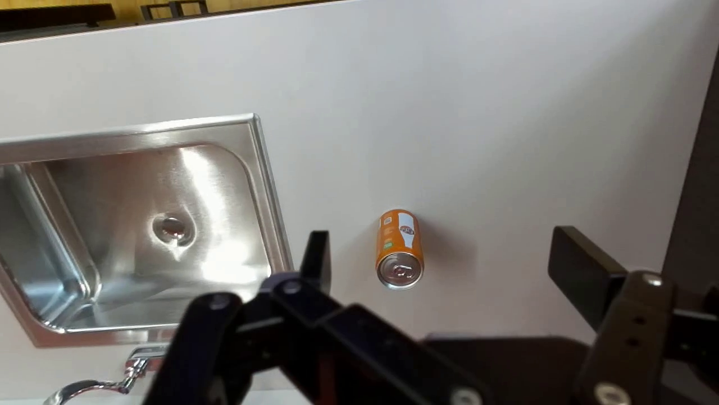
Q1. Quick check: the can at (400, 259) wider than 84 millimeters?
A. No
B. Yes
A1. A. No

